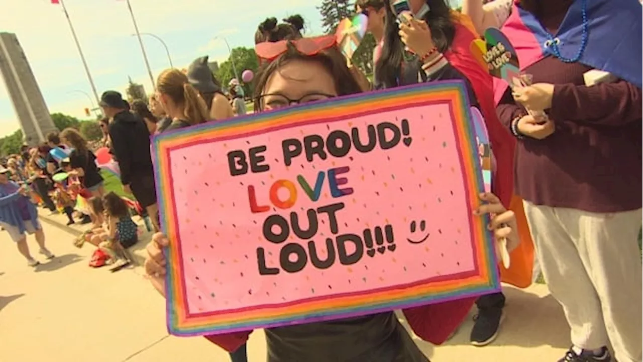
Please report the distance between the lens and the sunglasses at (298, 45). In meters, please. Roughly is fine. 1.3 m
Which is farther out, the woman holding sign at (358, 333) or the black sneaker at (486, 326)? The black sneaker
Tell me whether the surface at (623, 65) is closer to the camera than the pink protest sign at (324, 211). No
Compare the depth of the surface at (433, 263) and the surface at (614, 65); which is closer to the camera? The surface at (433, 263)
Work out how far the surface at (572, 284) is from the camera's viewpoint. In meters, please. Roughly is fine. 1.8 m
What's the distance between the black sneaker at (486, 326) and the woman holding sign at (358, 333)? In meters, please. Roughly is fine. 1.1 m
